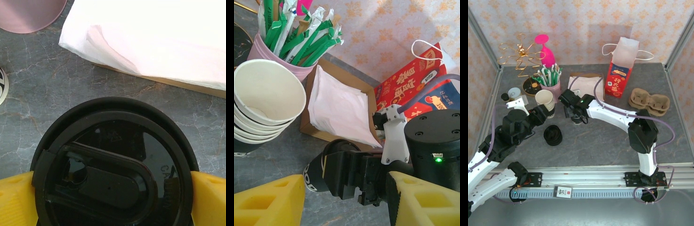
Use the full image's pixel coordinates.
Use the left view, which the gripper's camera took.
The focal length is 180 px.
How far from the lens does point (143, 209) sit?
0.08 m

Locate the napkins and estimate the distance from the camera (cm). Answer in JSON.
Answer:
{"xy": [173, 42], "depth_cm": 16.0}

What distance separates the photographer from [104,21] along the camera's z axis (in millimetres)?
155

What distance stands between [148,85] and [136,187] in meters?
0.15

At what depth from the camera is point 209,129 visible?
20.8cm

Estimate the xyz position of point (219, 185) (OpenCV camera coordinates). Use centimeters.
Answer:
(4.4, 3.0, 7.4)

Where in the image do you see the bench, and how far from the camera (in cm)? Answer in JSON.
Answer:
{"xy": [79, 89], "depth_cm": 21.1}

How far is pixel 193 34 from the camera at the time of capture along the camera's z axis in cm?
17.2

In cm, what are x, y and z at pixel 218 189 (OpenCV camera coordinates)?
(4.1, 3.0, 7.0)

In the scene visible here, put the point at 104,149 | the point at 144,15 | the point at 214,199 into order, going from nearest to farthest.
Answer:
the point at 214,199
the point at 104,149
the point at 144,15

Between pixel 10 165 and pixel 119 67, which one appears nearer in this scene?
pixel 119 67

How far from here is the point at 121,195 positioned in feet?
0.27

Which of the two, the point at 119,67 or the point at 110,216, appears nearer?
the point at 110,216

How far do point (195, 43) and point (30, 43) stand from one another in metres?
0.18

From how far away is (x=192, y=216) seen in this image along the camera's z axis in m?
0.09

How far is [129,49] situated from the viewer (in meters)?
0.14

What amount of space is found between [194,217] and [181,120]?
13.5cm

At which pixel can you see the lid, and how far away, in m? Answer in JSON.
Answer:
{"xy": [113, 162], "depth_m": 0.084}

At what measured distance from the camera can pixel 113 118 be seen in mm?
88

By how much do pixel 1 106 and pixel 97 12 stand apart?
14.7cm
